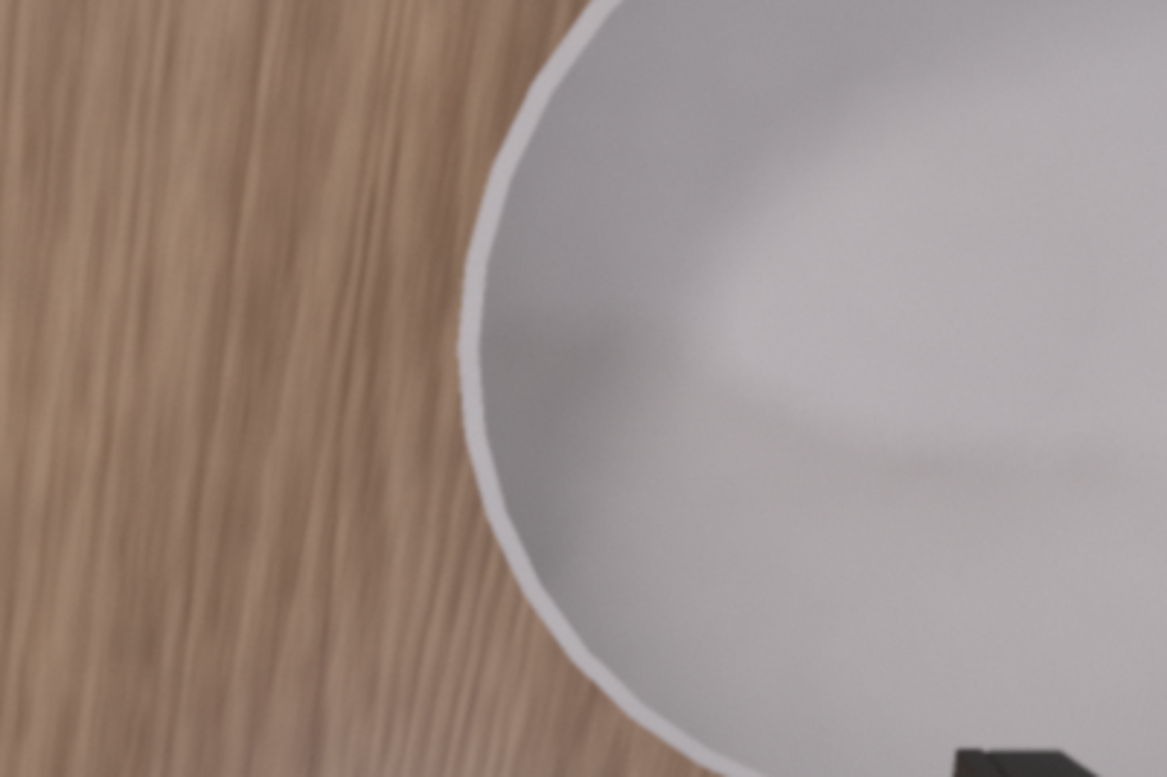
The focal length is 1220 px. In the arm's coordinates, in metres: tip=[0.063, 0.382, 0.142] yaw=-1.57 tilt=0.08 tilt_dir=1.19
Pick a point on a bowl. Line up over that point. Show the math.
Bowl: at (964, 304)
Going straight down, the gripper lands at: (448, 376)
Gap right in the image: about 0.093 m
Gap up in the image: about 0.017 m
Image right, in the arm's axes = (cos(yaw), sin(yaw)) = (cos(-1.57), sin(-1.57)) = (0.001, -1.000)
Image up, in the arm's axes = (-sin(yaw), cos(yaw)) = (1.000, 0.001)
Move = gap right * image right + gap up * image up = 0.093 * (0.001, -1.000) + 0.017 * (1.000, 0.001) = (0.017, -0.093) m
New position = tip + move = (0.063, 0.382) + (0.017, -0.093) = (0.080, 0.289) m
Length of the move = sqrt(0.017^2 + (-0.093)^2) = 0.095 m
Lined up to begin with (within 0.02 m)? 0.095 >= 0.02, so no
